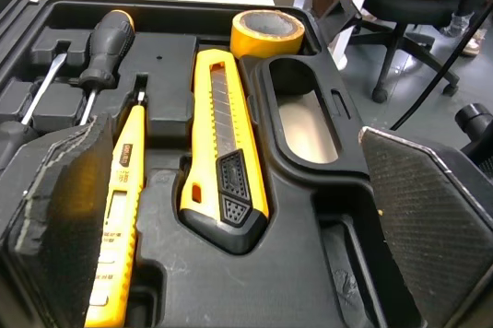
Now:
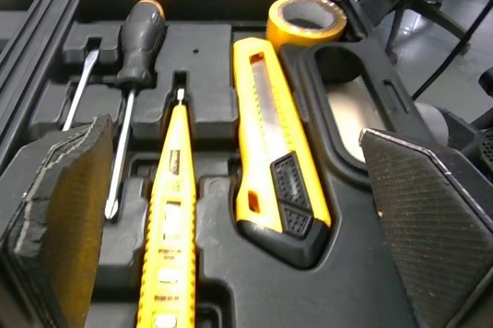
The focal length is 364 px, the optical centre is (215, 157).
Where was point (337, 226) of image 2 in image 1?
[274, 217]
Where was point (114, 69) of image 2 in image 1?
[79, 70]
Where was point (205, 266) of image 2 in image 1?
[143, 249]
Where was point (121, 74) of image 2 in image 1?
[84, 74]
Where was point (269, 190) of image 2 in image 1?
[212, 182]
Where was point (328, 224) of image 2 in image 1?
[266, 214]
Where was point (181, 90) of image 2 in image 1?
[142, 92]
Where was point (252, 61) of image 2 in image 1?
[213, 69]
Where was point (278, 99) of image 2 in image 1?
[233, 103]
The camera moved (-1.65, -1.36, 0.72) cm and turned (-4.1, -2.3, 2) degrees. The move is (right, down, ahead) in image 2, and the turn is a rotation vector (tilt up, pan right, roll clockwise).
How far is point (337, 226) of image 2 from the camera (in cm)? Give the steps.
Same point in image 1: (274, 217)
Lens distortion: small
Without the rotation = (274, 217) rotated by (4.1, 2.3, -2) degrees = (290, 189)
Disparity in x = 290 - 337 = -47 px
Pixels from centre = 290 - 215 = 75 px
Depth = (focal length × move right - pixels from centre × move ahead) / disparity = (364 × (-1.65) - 75 × 0.72) / (-47) = (-600.6 - 54) / (-47) = -654.6 / (-47) = 13.9 cm
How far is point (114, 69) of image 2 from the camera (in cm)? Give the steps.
Same point in image 1: (79, 70)
Lens distortion: small
Without the rotation = (79, 70) rotated by (4.1, 2.3, -2) degrees = (90, 48)
Disparity in x = 90 - 114 = -24 px
Pixels from centre = 90 - 215 = -125 px
Depth = (focal length × move right - pixels from centre × move ahead) / disparity = (364 × (-1.65) - (-125) × 0.72) / (-24) = (-600.6 - (-90)) / (-24) = -510.6 / (-24) = 21.3 cm
